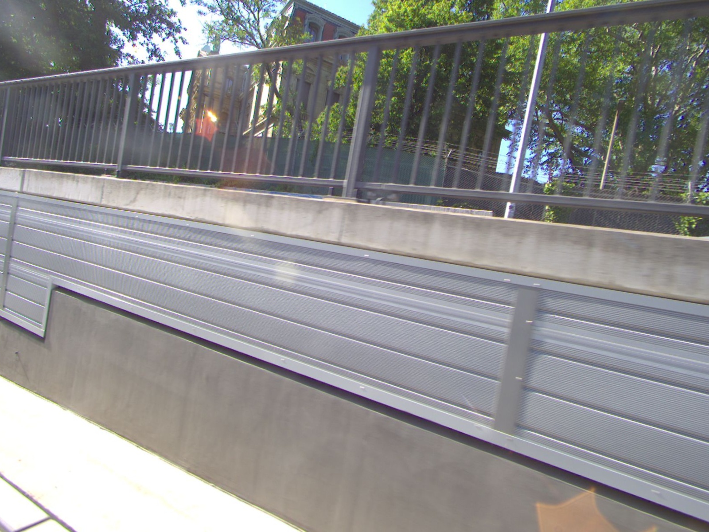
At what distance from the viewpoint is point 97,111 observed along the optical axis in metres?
4.11

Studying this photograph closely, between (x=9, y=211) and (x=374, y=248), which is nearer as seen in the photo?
(x=374, y=248)

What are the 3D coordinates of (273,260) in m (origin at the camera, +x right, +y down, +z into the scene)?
(-0.51, -0.04, 2.72)

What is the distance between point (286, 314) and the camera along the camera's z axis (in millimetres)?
2630

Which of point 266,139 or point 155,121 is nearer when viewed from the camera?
point 266,139

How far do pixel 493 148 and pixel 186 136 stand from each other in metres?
2.48

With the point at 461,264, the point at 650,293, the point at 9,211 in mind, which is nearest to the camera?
the point at 650,293

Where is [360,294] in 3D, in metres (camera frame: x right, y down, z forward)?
(0.03, 0.15, 2.39)

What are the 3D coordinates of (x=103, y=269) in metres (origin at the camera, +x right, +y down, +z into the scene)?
(-2.10, 0.03, 3.57)

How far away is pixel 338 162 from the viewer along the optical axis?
2751 mm

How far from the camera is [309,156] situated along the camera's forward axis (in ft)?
9.45

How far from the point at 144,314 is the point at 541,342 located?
8.98 feet

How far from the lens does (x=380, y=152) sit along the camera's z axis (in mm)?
2634

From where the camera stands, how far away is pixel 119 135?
3891mm

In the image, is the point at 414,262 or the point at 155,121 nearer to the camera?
the point at 414,262

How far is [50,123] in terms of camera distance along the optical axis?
4594 millimetres

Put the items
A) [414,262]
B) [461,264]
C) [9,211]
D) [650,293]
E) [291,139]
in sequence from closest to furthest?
[650,293] → [461,264] → [414,262] → [291,139] → [9,211]

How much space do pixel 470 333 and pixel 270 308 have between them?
1213 mm

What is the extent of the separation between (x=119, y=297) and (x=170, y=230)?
768 millimetres

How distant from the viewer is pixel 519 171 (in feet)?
6.96

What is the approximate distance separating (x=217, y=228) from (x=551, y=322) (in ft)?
7.15

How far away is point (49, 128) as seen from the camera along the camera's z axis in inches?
182

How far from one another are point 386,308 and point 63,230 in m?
3.29
